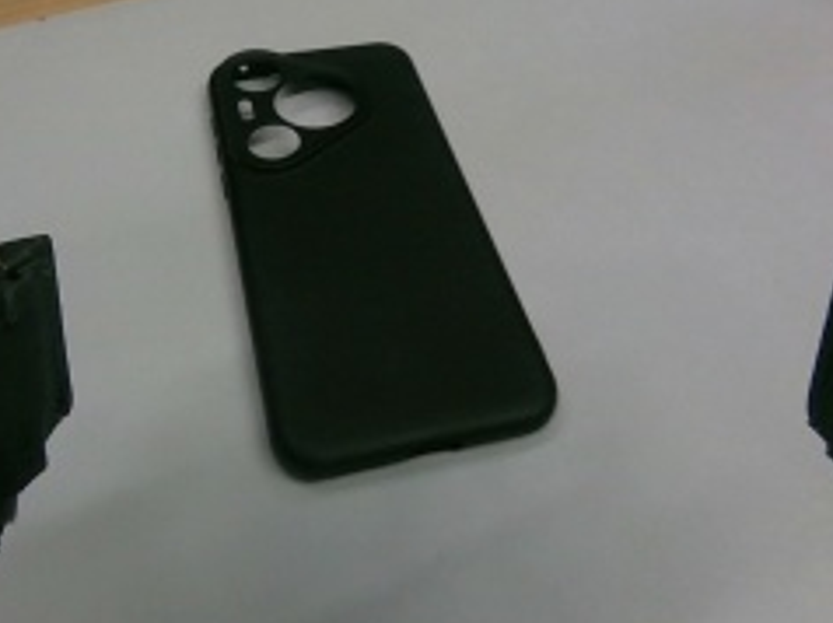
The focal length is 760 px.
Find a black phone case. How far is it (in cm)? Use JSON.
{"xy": [379, 271], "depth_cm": 22.5}
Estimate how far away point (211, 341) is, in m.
0.219
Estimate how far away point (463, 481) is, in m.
0.196
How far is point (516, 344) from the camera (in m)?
0.210
